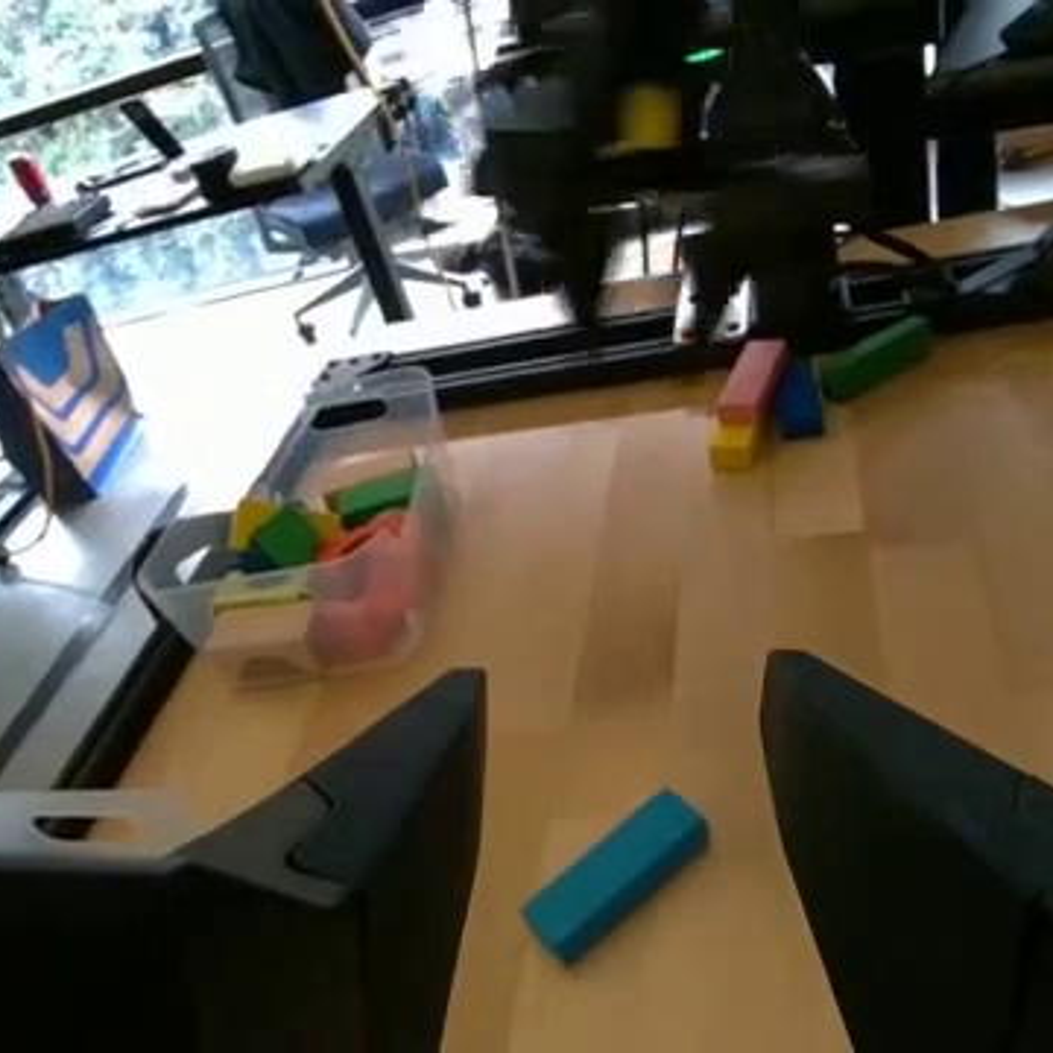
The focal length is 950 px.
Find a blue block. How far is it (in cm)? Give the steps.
Pixel: (615, 873)
Endpoints: (540, 941), (695, 808)
Span in pixels = sqrt((695 - 540)**2 + (941 - 808)**2) = 204 px
Physical span ~ 7.7 cm
Distance from the camera = focal length * physical span / span in pixels = 950 * 7.7 / 204 = 35.9 cm
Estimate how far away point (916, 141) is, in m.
0.835
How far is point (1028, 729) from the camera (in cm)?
36.8
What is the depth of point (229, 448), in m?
2.810
